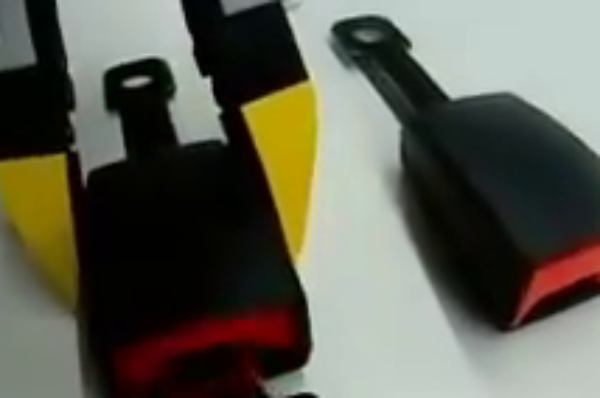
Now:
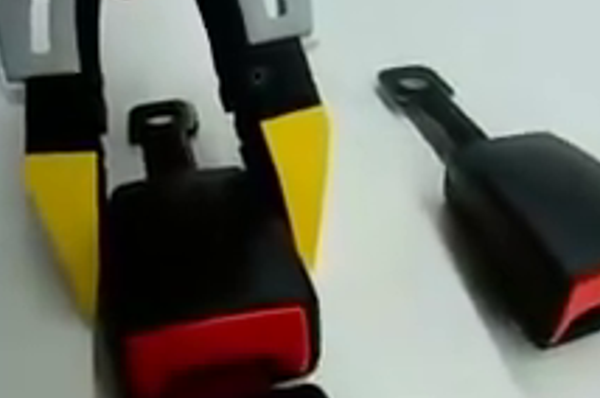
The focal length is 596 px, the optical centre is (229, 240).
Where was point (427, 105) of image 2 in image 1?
[383, 60]
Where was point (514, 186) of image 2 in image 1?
[477, 157]
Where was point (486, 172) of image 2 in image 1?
[447, 140]
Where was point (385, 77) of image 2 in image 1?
[339, 28]
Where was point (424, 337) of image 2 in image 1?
[382, 318]
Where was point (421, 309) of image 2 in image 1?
[379, 287]
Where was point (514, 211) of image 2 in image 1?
[475, 187]
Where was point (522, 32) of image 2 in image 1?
out of view
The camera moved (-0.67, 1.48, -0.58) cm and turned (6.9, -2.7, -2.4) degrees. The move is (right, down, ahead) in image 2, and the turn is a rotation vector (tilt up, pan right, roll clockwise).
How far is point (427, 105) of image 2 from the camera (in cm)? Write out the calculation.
Match in image 1: (383, 60)
Lens distortion: too large to triangulate
Depth ≈ 23.6 cm
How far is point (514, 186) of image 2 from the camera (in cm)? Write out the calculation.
Match in image 1: (477, 157)
Lens distortion: too large to triangulate
Depth ≈ 16.3 cm
